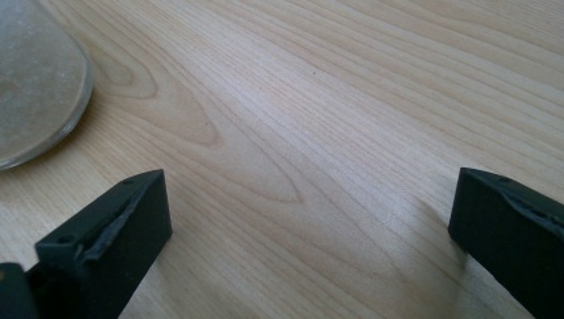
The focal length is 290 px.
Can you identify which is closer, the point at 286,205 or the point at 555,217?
the point at 555,217

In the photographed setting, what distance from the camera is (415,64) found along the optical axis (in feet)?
0.458

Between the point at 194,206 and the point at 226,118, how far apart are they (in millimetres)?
43

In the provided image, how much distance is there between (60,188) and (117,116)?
4.1 centimetres

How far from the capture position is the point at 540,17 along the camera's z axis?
145mm

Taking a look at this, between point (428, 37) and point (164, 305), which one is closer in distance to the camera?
point (164, 305)

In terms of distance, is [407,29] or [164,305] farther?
[407,29]

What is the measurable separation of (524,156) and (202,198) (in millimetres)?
131

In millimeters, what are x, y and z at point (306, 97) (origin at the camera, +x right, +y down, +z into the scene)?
(12, -29, 137)

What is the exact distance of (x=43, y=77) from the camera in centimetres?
10.9

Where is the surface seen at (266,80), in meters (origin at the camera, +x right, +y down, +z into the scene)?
(-0.007, -0.039, 0.143)

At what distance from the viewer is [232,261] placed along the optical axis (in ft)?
0.355

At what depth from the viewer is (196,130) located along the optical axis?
13.5cm

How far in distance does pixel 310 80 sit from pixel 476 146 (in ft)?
0.255

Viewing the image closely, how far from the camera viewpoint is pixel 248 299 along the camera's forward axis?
102 mm

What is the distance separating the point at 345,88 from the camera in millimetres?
137

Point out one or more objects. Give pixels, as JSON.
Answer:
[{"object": "white jar", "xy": [33, 85]}]

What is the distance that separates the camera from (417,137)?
0.403ft
